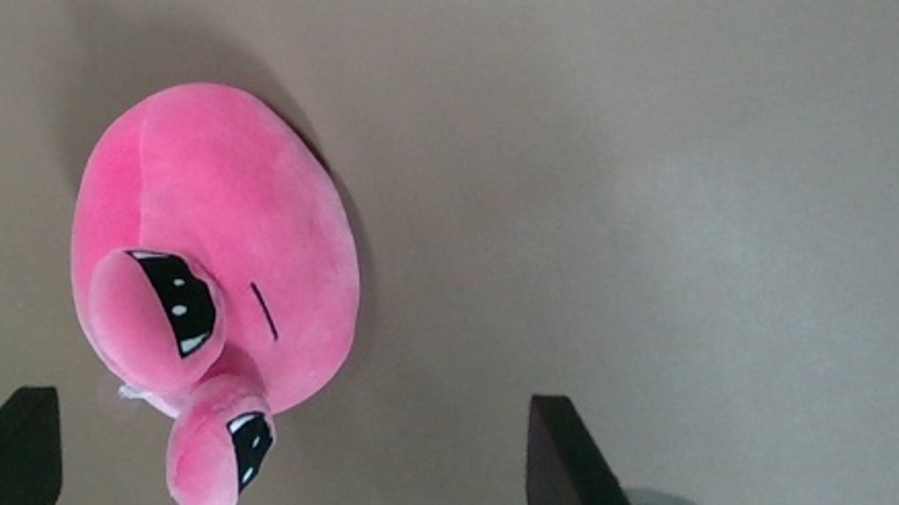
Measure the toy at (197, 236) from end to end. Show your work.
Actual span ≈ 17.7 cm
Opposite edges: (130, 111), (290, 409)
Apparent span = sqrt((290 - 130)^2 + (409 - 111)^2) = 338 px
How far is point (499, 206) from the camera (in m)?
0.456
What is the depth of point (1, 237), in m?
0.520
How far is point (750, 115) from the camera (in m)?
0.417
